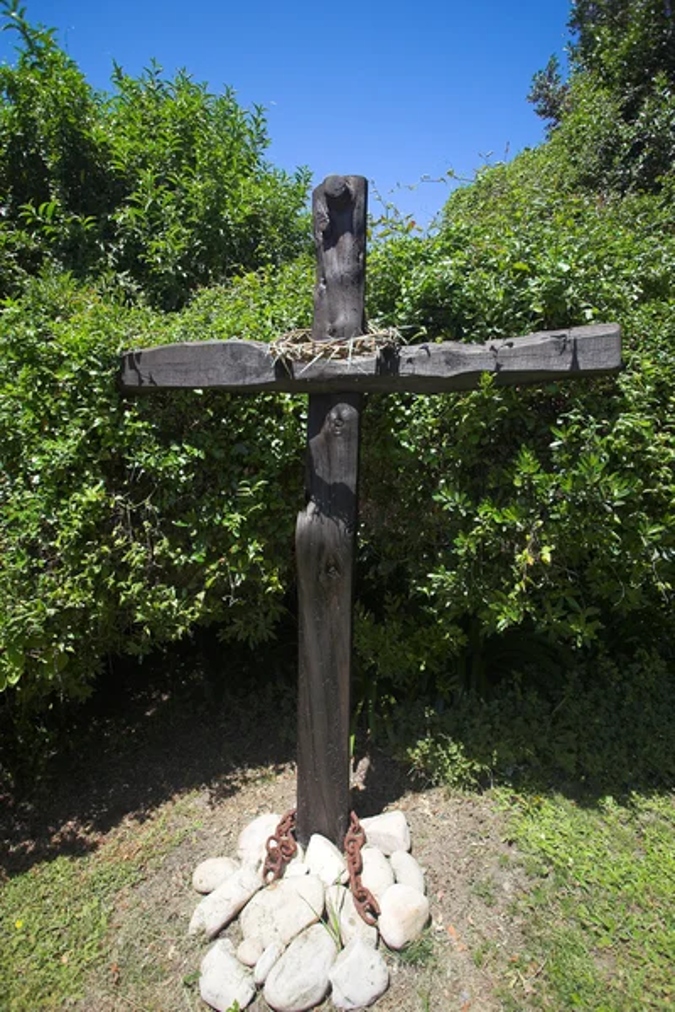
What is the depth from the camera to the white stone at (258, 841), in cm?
307.0
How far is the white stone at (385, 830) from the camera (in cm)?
303.7
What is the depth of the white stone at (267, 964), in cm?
246.7
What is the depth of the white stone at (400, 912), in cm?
259.6
